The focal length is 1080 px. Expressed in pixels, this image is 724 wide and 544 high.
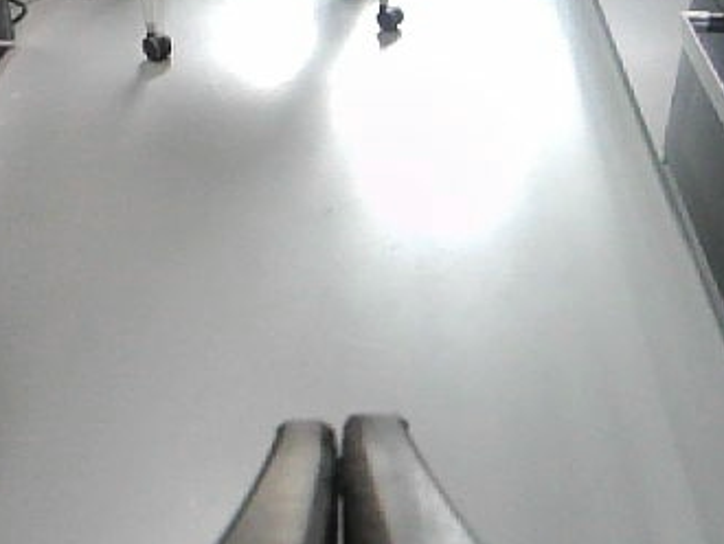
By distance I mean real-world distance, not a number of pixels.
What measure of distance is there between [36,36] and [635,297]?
4.654 feet

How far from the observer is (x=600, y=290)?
1.616 m

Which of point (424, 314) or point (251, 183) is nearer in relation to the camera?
point (424, 314)

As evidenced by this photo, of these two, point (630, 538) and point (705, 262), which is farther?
point (705, 262)

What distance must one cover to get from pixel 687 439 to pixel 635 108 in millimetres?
842

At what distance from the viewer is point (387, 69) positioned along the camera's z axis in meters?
2.185

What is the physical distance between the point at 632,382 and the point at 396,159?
641mm

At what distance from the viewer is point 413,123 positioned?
2.011 m

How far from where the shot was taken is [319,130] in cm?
198.9

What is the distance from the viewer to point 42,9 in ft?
7.925

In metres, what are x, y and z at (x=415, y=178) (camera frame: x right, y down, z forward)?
(0.093, -0.161, 1.864)

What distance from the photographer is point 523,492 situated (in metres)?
1.313

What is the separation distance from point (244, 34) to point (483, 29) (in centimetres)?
52.0

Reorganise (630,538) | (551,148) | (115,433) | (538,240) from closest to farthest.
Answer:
(630,538), (115,433), (538,240), (551,148)

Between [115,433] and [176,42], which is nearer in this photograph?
[115,433]

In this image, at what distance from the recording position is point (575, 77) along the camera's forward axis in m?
2.153

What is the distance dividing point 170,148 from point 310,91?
328 millimetres

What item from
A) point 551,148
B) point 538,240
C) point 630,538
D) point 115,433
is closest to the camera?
point 630,538

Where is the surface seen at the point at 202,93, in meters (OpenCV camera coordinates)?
(-0.313, -0.351, 2.107)

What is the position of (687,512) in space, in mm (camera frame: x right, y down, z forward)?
(376, 277, 1292)

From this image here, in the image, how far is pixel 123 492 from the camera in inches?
51.60

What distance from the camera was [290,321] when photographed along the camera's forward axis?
1.561m

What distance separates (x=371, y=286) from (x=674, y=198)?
543 millimetres
